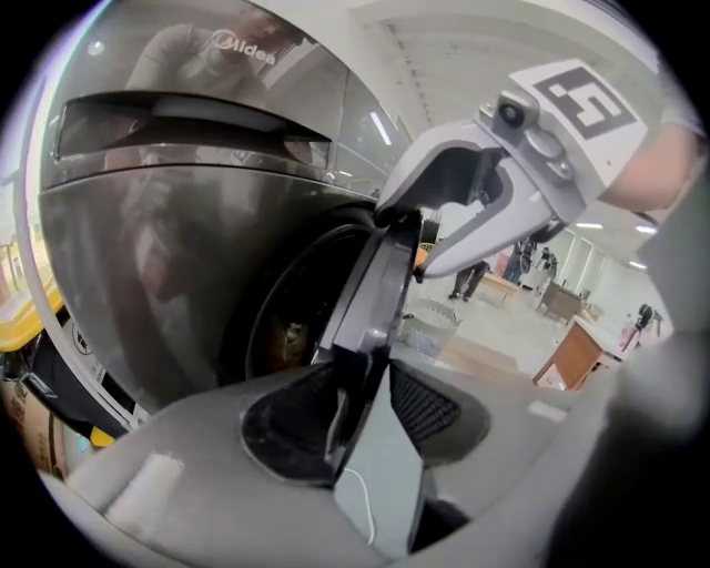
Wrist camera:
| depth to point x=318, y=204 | 0.143 m |
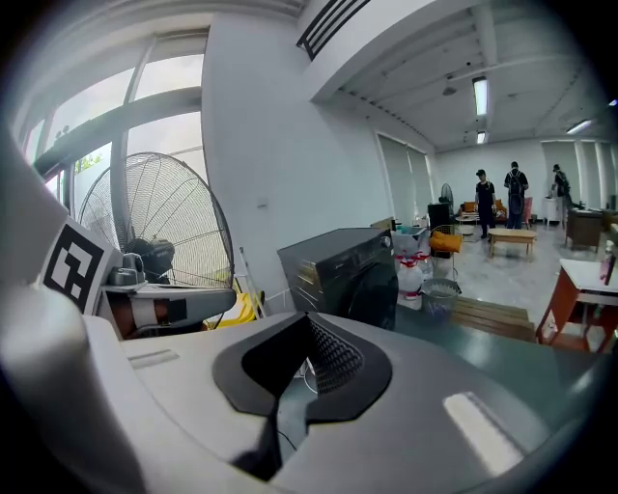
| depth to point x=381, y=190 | 1.957 m |
